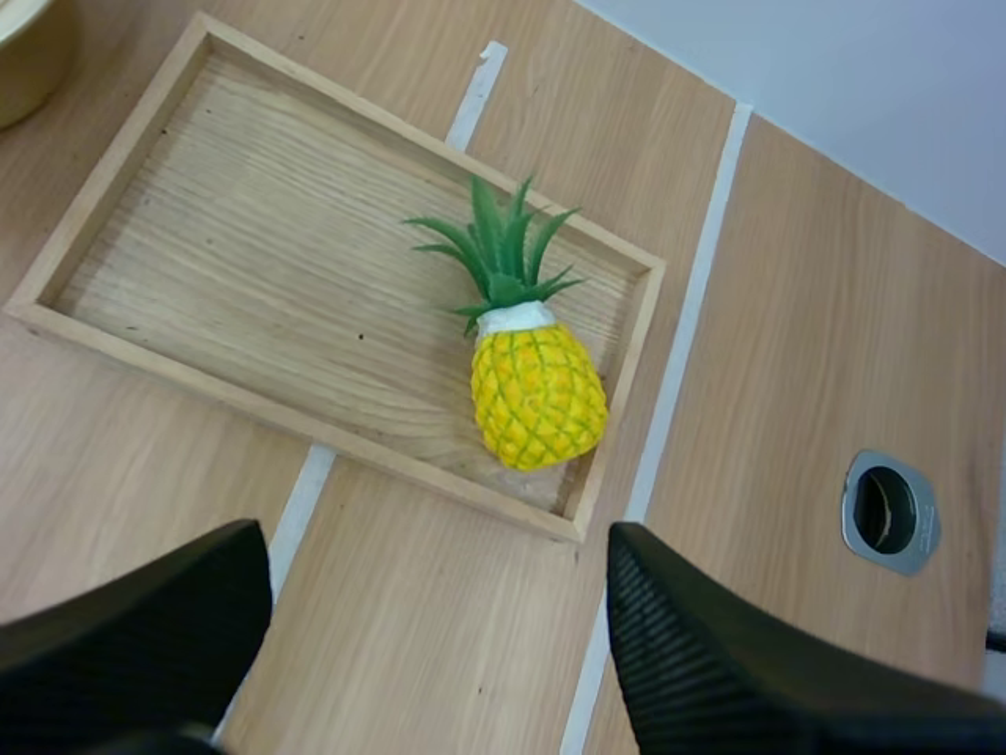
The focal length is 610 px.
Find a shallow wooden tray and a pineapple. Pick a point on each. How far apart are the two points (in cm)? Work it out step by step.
Shallow wooden tray: at (228, 255), depth ≈ 27.7 cm
Pineapple: at (536, 384), depth ≈ 25.6 cm
Difference in the image plane ≈ 15.1 cm
Depth difference = 27.7 - 25.6 = 2.1 cm
Total distance = sqrt(difference in the image plane^2 + depth difference^2) = sqrt(15.1^2 + 2.1^2) = 15.2 cm
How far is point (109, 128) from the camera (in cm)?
27.7
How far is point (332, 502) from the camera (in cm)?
28.2
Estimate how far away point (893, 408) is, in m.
0.406
